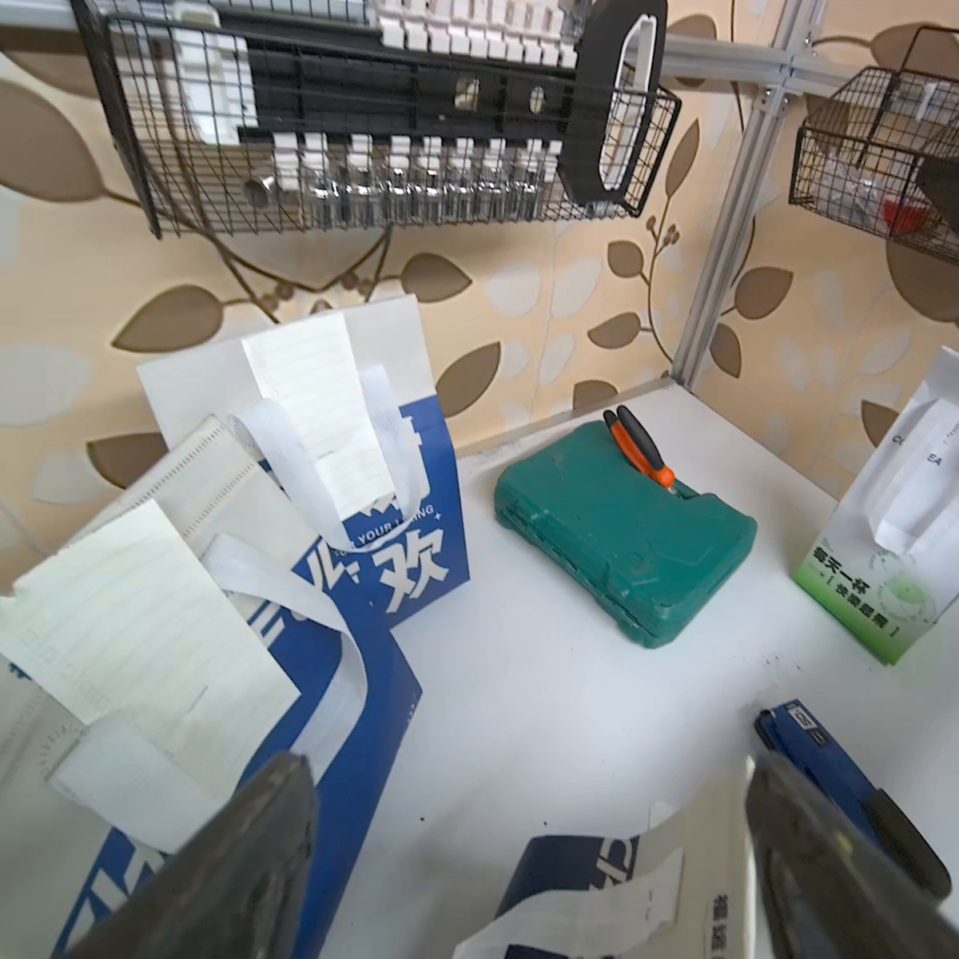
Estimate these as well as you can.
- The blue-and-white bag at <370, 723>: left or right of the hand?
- Left
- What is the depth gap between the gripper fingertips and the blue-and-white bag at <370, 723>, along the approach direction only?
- About 18.0 centimetres
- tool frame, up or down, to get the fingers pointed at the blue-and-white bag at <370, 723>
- Down
